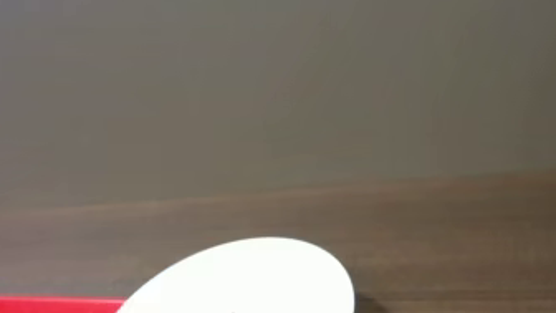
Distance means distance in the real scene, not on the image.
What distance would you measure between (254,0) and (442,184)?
11.16 inches

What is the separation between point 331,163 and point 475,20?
226 millimetres

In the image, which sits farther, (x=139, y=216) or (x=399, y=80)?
(x=139, y=216)

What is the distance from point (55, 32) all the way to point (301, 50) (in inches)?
11.46

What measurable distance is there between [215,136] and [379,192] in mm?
209

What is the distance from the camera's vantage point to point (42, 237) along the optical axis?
2.252 ft

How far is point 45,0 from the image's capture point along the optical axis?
26.14 inches

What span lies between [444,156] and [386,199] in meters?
0.08

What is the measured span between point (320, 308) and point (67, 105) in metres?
0.47

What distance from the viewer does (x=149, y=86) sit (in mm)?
669

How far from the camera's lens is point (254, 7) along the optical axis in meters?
0.59

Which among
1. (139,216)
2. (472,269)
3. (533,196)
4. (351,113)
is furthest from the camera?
(139,216)

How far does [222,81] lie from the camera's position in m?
0.64

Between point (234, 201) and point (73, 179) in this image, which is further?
point (73, 179)

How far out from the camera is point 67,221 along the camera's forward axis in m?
0.72

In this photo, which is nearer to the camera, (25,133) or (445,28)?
(445,28)

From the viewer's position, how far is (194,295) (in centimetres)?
44.0

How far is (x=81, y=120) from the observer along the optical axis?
0.72m

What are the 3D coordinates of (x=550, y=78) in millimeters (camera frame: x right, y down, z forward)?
(278, -81, 520)

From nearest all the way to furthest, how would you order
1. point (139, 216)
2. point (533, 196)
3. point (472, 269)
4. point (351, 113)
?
point (472, 269)
point (533, 196)
point (351, 113)
point (139, 216)

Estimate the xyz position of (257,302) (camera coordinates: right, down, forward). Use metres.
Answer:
(-0.015, 0.114, 0.420)

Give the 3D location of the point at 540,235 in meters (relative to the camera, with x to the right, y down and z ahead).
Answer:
(0.235, 0.070, 0.448)

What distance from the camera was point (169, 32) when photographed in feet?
2.08
